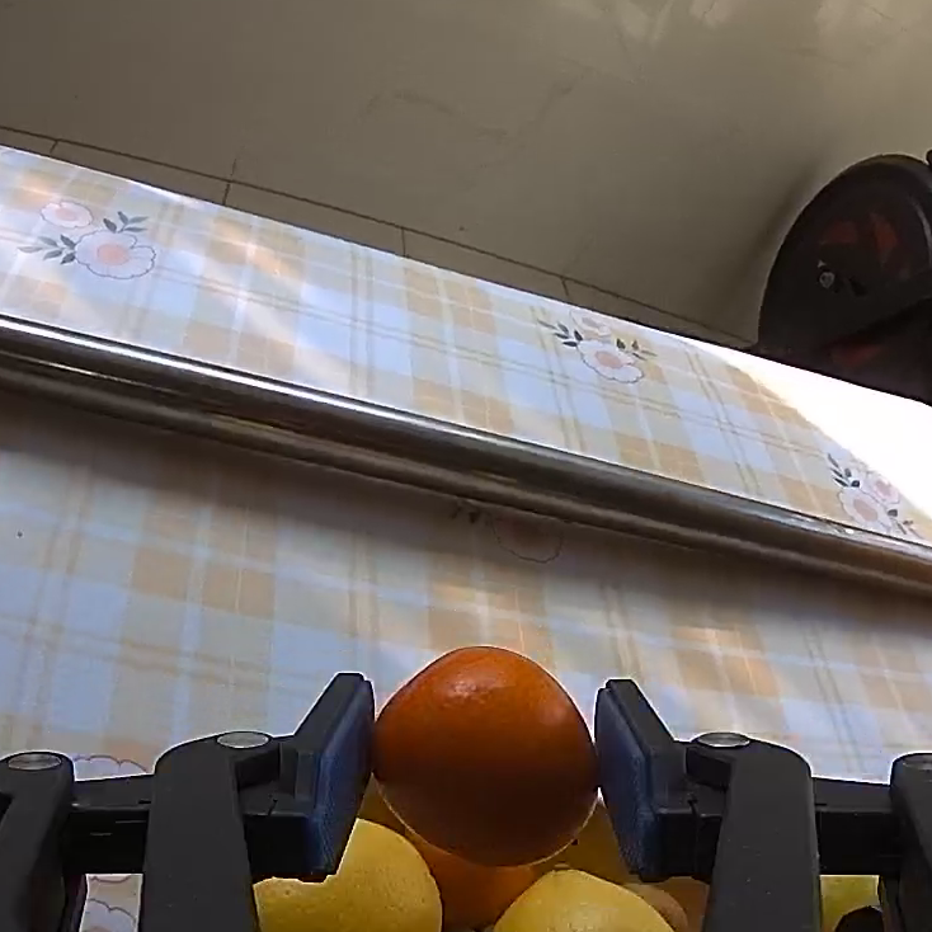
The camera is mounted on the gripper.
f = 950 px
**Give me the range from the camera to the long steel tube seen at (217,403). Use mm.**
340 millimetres

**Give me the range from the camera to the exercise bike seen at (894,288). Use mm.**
1211 millimetres

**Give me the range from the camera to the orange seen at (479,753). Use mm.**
131 millimetres

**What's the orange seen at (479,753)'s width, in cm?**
3.1 centimetres

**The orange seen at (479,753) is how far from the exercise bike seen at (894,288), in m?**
1.258 metres

